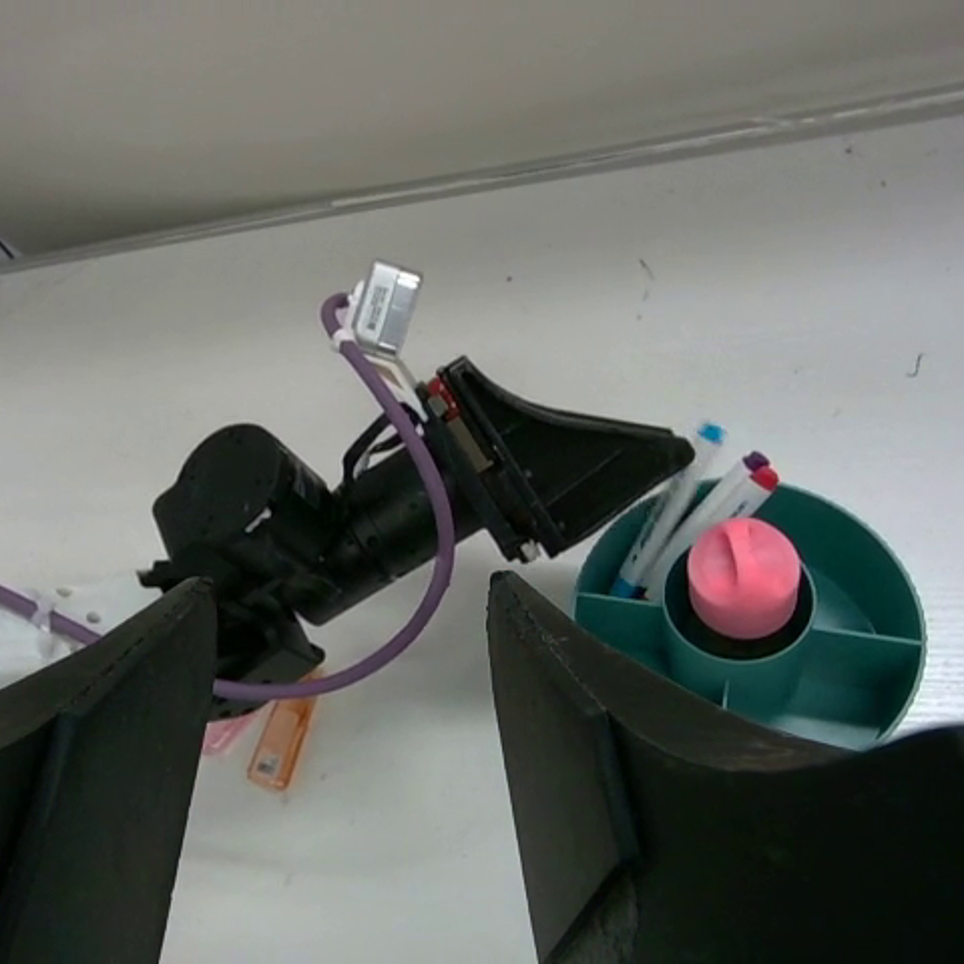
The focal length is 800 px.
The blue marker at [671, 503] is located 27.7 cm from the end effector's fingertips.
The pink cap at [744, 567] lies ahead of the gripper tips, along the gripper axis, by 9.1 cm.
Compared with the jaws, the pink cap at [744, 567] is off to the right.
